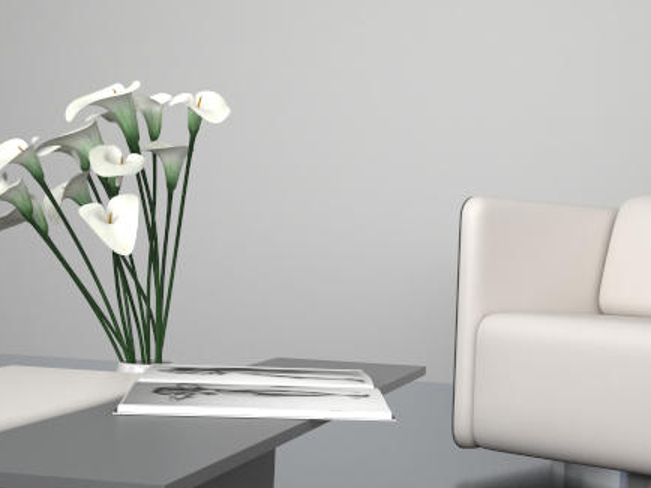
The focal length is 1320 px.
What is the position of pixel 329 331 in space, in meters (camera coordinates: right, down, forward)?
(0.02, 0.34, 5.23)

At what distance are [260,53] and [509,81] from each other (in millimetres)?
1026

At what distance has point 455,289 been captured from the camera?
509 cm

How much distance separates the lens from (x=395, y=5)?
5.16 meters

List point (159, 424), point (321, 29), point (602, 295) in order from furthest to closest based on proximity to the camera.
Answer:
point (321, 29) → point (602, 295) → point (159, 424)

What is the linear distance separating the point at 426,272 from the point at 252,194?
781mm

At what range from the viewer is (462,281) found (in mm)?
3174

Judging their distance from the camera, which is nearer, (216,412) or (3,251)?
(216,412)

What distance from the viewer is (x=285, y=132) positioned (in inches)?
208

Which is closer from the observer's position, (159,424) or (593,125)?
(159,424)

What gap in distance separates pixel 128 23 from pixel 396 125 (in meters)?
1.23

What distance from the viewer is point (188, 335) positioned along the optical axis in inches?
213

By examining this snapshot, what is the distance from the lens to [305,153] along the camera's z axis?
527 centimetres

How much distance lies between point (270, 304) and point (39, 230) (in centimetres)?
303

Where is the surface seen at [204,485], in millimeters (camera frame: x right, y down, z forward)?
(-192, 387, 2168)

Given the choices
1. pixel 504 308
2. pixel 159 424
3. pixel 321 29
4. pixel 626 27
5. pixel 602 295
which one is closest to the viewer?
pixel 159 424

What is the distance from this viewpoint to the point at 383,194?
5171 millimetres

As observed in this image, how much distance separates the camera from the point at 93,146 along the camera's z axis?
2328 millimetres

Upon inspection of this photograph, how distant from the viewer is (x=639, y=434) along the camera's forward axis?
285cm

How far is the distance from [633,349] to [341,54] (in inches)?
104

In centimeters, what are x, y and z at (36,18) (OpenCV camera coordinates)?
(-122, -95, 563)

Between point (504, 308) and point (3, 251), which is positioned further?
point (3, 251)

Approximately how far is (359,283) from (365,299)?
0.07 metres
